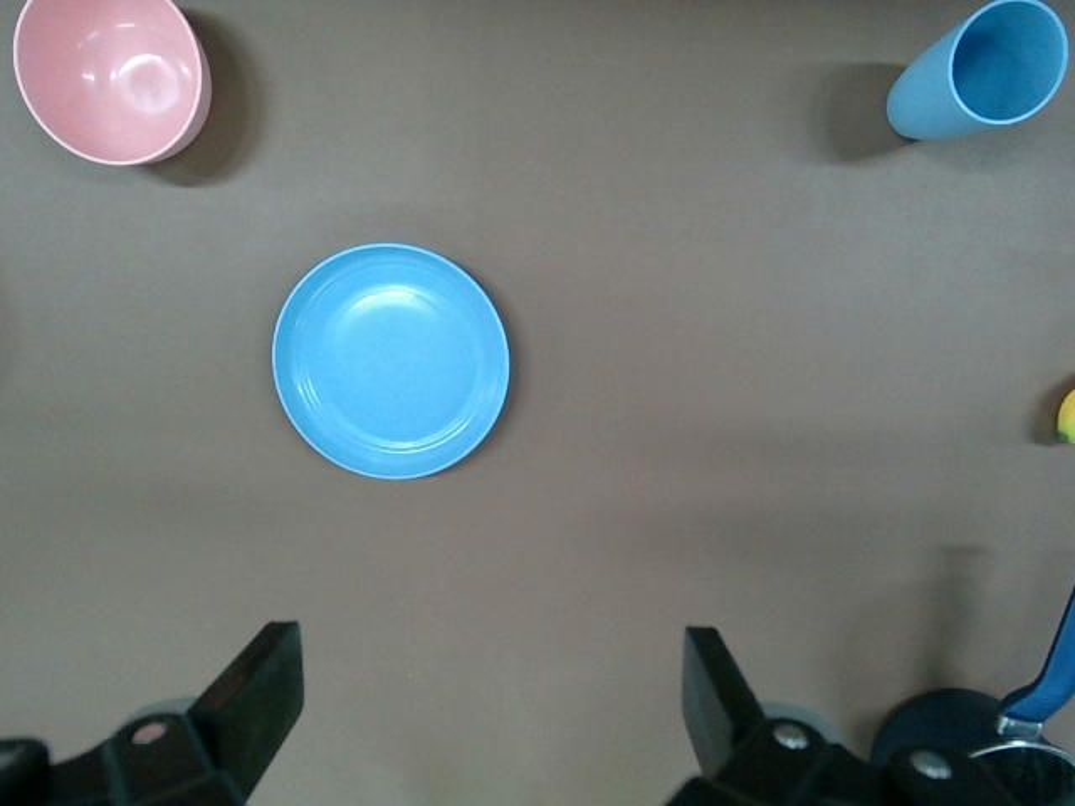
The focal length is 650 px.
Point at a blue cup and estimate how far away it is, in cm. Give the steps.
Pixel: (983, 68)
Endpoints: (947, 34), (1013, 124)
Size in pixels = sqrt((1013 - 947)^2 + (124 - 34)^2) = 112 px
Real size: about 7.8 cm
Depth = focal length * real size / size in pixels = 650 * 7.8 / 112 = 45.3 cm
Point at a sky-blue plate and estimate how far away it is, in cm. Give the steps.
Pixel: (388, 360)
Endpoints: (272, 361), (511, 361)
Size in pixels = 511 - 272 = 239 px
Real size: about 20.0 cm
Depth = focal length * real size / size in pixels = 650 * 20.0 / 239 = 54.4 cm
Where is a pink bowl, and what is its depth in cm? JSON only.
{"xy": [111, 76], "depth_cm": 50.6}
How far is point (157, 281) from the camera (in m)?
0.55
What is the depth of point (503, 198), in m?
0.54
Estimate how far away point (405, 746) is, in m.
0.64
